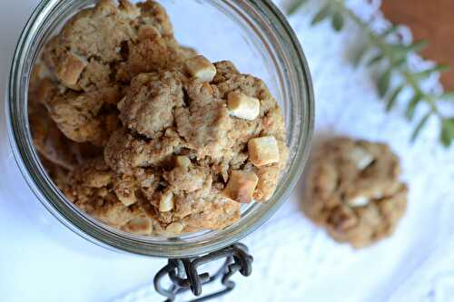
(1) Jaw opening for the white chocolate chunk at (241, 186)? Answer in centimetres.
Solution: Close to 1.2 centimetres.
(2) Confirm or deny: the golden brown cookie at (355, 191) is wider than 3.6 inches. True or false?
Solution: False
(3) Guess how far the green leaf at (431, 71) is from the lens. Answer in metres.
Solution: Roughly 0.434 metres.
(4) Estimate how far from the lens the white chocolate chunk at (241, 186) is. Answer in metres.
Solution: Its depth is about 0.321 metres.
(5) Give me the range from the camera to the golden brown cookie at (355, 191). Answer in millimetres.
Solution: The golden brown cookie at (355, 191) sits about 435 millimetres away.
